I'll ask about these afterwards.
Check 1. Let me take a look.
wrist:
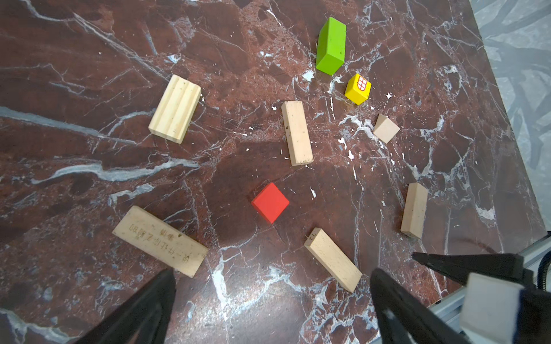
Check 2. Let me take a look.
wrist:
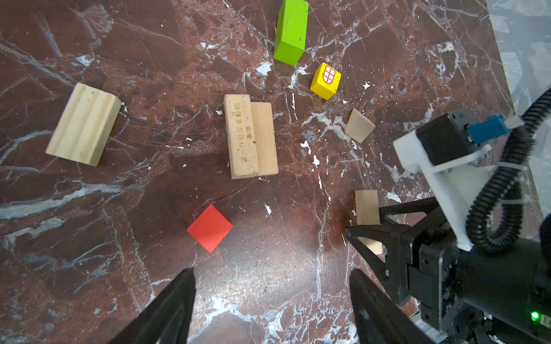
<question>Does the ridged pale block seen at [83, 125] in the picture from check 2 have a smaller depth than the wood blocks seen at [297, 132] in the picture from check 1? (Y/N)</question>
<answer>Y.</answer>
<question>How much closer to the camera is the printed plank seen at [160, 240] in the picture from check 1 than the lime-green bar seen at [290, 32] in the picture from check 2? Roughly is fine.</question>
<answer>0.05 meters.</answer>
